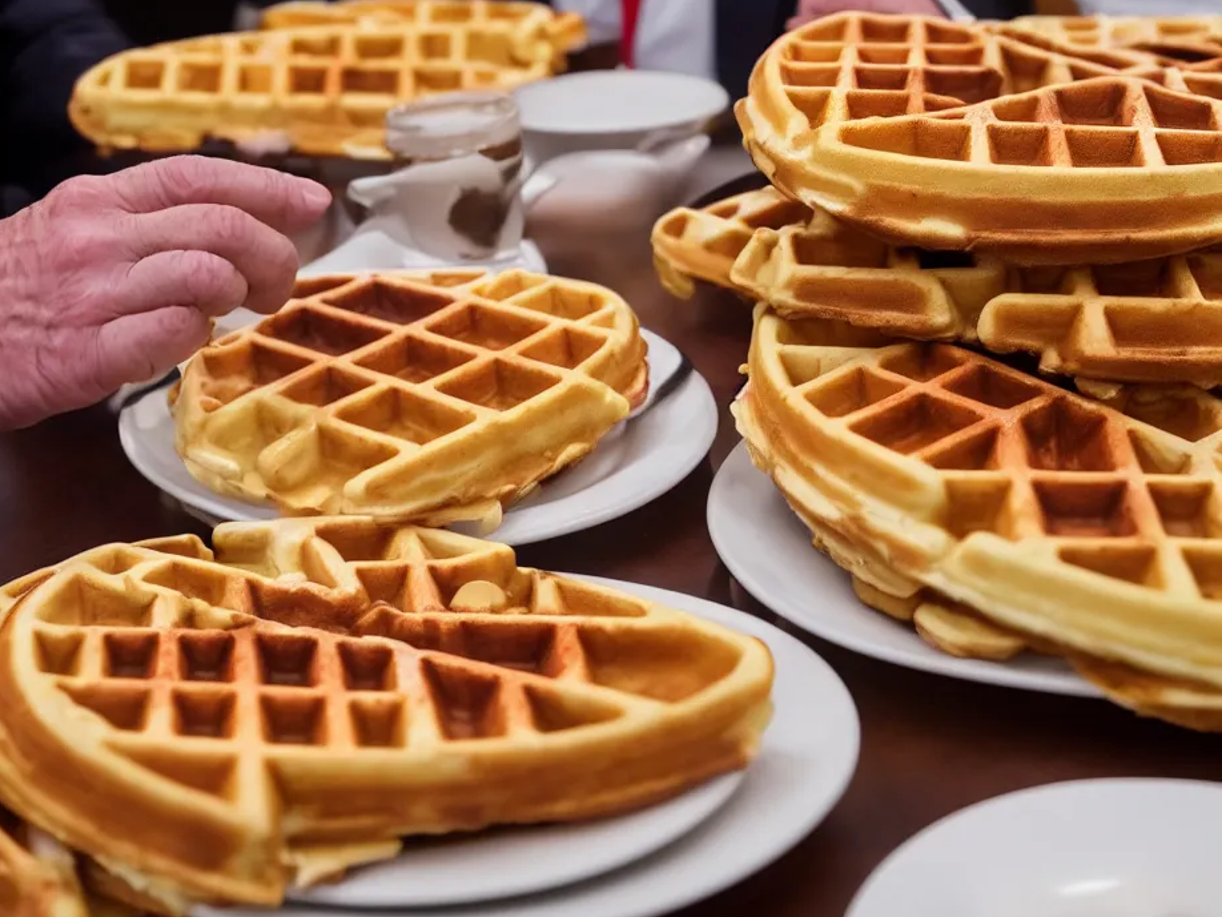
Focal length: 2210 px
With the gripper opened to 6 cm, will the glass jar with brown syrup fit between the fingers?
Options: No | Yes
No
From where this photo was taken, how far away is the jar lid?
Options: 116 cm | 77 cm
116 cm
What would a ruler say the jar lid is, lengthwise?
Options: 7 cm | 15 cm
7 cm
I need the actual distance from the jar lid near (451, 124) to the white bowl near (612, 111), not the on-screen one.
Options: 10 cm | 16 cm
16 cm
